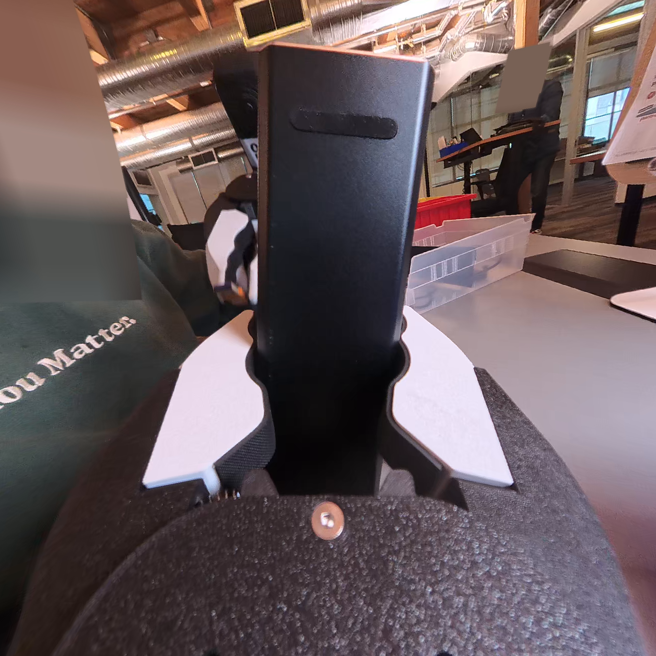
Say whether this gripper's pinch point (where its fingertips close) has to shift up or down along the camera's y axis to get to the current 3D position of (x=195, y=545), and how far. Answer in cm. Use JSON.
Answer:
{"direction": "down", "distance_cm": 4.5}

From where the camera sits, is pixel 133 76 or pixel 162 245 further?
pixel 133 76

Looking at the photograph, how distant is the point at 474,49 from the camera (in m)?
4.140

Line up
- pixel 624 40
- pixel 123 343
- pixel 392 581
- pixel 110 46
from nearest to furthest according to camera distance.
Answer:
pixel 392 581
pixel 123 343
pixel 110 46
pixel 624 40

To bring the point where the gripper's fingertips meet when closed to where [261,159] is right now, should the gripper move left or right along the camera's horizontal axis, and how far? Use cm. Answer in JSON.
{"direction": "left", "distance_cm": 1.8}

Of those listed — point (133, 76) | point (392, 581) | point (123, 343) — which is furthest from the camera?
point (133, 76)

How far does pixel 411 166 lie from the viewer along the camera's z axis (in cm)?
7.6

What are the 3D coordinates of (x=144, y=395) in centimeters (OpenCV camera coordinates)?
(-18.3, 6.7, 27.3)

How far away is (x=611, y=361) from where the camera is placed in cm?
26.6

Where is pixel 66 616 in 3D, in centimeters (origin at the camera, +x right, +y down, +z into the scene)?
(-4.0, 4.4, 4.2)

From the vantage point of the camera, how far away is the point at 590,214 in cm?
382.1

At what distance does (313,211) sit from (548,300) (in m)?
0.465

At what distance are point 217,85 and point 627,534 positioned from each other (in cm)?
37.6

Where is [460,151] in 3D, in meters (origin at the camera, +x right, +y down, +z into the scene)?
(1.476, -1.976, 3.076)

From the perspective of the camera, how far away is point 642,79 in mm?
304

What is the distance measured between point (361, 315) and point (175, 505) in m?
0.066

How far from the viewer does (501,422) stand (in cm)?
7.2

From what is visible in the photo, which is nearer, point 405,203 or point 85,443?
point 405,203

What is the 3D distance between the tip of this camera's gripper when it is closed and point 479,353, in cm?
26.2

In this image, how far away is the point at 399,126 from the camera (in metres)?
0.072

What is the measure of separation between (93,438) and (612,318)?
54.8 cm

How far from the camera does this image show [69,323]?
0.791 feet

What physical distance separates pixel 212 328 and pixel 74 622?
17.87 inches

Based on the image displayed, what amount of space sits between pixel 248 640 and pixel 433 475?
4.5 cm

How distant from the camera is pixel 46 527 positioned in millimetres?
182

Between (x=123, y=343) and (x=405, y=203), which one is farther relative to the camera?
(x=123, y=343)

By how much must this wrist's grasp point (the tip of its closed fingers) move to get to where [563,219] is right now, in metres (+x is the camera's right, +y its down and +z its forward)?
(3.383, -1.557, 3.814)
